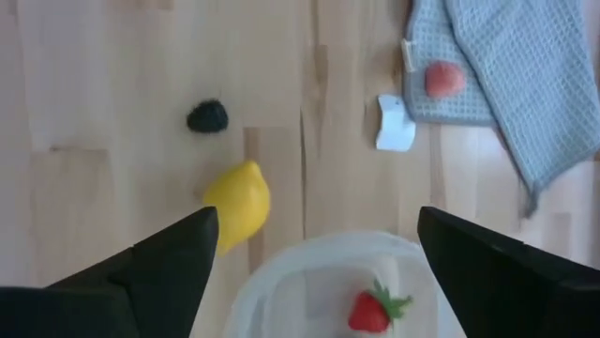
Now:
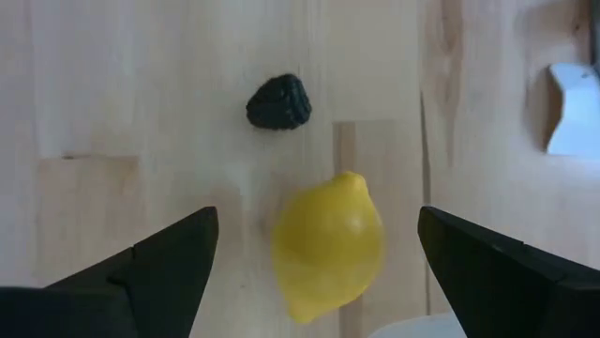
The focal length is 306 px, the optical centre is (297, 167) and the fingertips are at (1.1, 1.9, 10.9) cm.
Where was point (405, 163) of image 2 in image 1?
[290, 153]
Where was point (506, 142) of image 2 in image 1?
[352, 141]
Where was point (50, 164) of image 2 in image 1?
[41, 155]
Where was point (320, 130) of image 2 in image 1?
[234, 132]
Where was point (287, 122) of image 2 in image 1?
[212, 128]
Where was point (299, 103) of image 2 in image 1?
[220, 118]
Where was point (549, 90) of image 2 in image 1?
[377, 110]
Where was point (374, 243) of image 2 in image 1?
[264, 202]
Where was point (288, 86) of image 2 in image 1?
[213, 109]
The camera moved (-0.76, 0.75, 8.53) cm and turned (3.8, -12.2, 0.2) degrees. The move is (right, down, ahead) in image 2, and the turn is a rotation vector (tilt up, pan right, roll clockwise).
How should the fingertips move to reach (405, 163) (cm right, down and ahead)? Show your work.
Same point in image 1: (290, 153)
Lens distortion: small
Corrected for the turn = (290, 153) rotated by (-3.8, 12.2, -0.2) degrees = (356, 173)
Shift in x = 356 - 405 = -49 px
Pixels from centre = 356 - 297 = 59 px
Depth = (focal length * move right - pixels from centre * move ahead) / shift = (306 * (-0.76) - 59 * 8.53) / (-49) = (-232.56 - 503.27) / (-49) = -735.83 / (-49) = 15.0 cm
Right of the camera = (x - centre x) * depth / focal length = (405 - 297) * 15.0 / 306 = 5.3 cm
Down from the camera = (y - centre y) * depth / focal length = (163 - 167) * 15.0 / 306 = -0.2 cm
Offset = (right, down, depth) - fingertips = (5.3, -0.2, 15.0) - (1.1, 1.9, 10.9) = (4.2, -2.1, 4.1) cm
Between the fingers? no
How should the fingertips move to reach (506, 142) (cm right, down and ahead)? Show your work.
Same point in image 1: (352, 141)
Lens distortion: small
Corrected for the turn = (352, 141) rotated by (-3.8, 12.2, -0.2) degrees = (423, 160)
Shift in x = 423 - 506 = -83 px
Pixels from centre = 423 - 297 = 126 px
Depth = (focal length * move right - pixels from centre * move ahead) / shift = (306 * (-0.76) - 126 * 8.53) / (-83) = (-232.56 - 1074.78) / (-83) = -1307.34 / (-83) = 15.8 cm
Right of the camera ≈ 11.0 cm
Down from the camera ≈ -1.3 cm
Offset = (right, down, depth) - fingertips = (11.0, -1.3, 15.8) - (1.1, 1.9, 10.9) = (9.9, -3.2, 4.9) cm
Between the fingers? no
